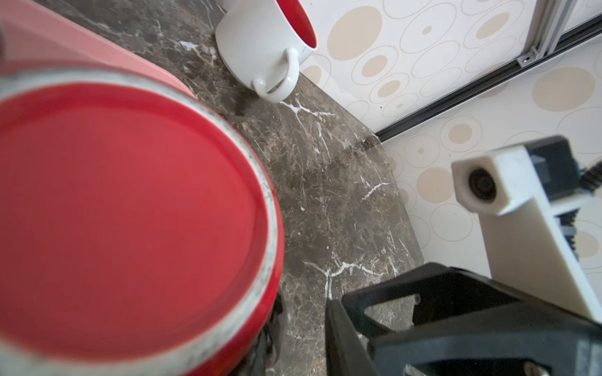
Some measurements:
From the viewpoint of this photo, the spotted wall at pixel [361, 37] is 0.435 meters away.
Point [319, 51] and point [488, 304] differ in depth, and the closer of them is point [488, 304].
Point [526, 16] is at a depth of 0.486 meters.
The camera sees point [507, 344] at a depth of 0.095 meters.
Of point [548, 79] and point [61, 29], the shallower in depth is point [61, 29].
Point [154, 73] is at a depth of 0.158 meters.
